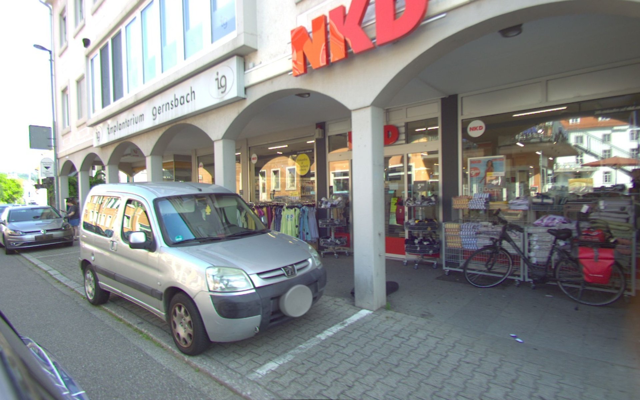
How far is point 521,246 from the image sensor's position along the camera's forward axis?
4485 millimetres

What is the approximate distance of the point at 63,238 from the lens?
1090cm

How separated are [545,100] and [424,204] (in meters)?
2.50

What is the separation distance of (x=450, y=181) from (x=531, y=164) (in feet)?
4.34

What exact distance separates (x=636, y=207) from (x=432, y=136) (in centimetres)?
370

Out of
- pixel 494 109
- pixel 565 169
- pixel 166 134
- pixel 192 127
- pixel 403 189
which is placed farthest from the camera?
pixel 403 189

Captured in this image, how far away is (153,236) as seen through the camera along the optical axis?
452 centimetres

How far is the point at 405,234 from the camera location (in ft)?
33.5

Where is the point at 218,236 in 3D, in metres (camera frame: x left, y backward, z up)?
(1.50, -5.15, -0.56)

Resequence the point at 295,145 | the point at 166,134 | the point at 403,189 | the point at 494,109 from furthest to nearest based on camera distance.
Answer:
the point at 403,189, the point at 295,145, the point at 166,134, the point at 494,109

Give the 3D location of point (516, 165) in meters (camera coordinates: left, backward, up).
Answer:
(-3.43, -5.66, 0.56)

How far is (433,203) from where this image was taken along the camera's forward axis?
6195mm

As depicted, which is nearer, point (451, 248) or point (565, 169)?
point (565, 169)

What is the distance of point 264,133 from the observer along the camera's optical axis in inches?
388

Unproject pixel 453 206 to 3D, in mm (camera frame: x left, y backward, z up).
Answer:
(-2648, -6341, -146)

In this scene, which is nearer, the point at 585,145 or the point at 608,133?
the point at 608,133

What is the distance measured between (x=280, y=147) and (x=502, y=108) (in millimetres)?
6333

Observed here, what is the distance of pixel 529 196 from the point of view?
5.39 metres

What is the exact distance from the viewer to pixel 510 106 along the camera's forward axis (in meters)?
5.71

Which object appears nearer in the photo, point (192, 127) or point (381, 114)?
point (381, 114)

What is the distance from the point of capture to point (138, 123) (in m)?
8.26

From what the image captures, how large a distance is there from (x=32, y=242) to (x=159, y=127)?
252 inches

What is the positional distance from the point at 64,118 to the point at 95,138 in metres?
5.34
